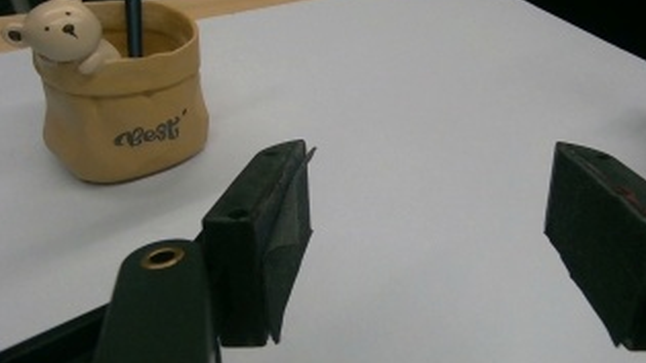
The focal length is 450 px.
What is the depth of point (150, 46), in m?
0.272
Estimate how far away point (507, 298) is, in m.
0.246
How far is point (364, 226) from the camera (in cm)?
26.5
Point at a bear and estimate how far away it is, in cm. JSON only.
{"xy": [58, 29], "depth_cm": 18.7}
